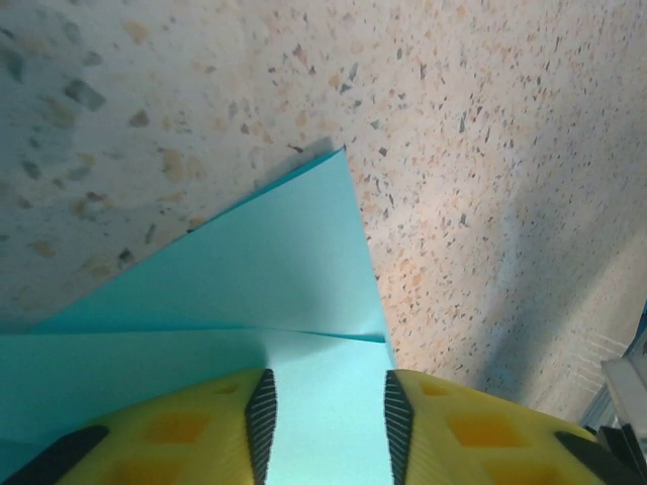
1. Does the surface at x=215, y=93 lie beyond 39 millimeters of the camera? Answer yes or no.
yes
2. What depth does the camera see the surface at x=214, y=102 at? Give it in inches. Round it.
approximately 3 inches
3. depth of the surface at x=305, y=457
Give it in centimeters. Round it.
approximately 11 centimeters
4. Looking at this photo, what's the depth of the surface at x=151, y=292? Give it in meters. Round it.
approximately 0.07 meters
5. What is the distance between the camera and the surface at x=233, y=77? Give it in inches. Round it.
approximately 3 inches
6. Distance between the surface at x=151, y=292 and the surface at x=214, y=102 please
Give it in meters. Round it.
approximately 0.04 meters
